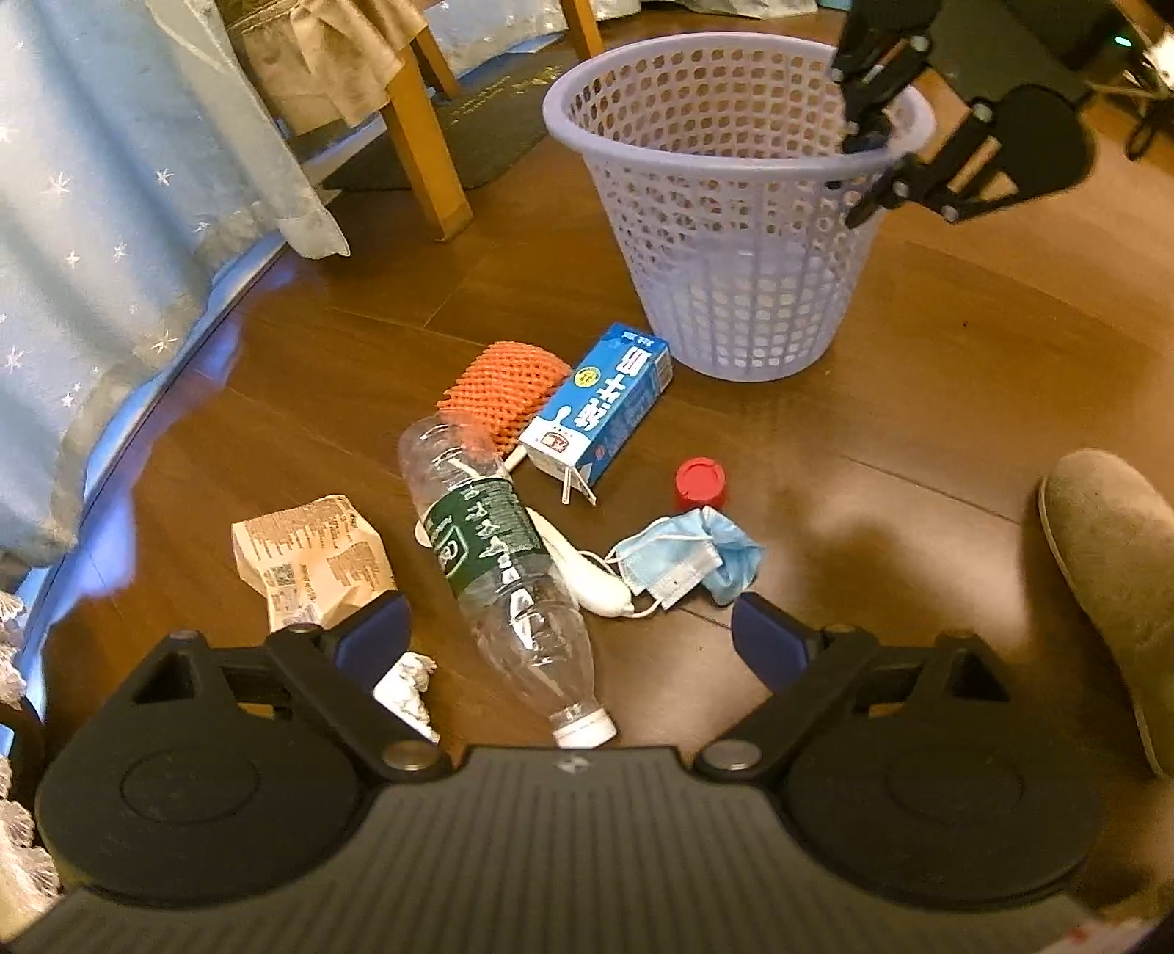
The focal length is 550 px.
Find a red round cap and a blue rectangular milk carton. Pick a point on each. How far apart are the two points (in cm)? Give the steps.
Red round cap: at (701, 481), depth: about 33.9 cm
Blue rectangular milk carton: at (599, 415), depth: about 36.1 cm
Offset across the image: about 7.7 cm
Depth offset = 36.1 - 33.9 = 2.2 cm
Straight-line distance = sqrt(offset across the image^2 + depth offset^2) = sqrt(7.7^2 + 2.2^2) = 8.0 cm
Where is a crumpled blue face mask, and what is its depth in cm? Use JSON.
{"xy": [690, 562], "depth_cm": 31.1}
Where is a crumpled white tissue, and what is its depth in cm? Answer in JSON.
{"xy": [408, 687], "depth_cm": 29.4}
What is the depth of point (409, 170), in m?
0.509
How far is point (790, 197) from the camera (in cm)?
23.3
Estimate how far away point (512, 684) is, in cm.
28.8
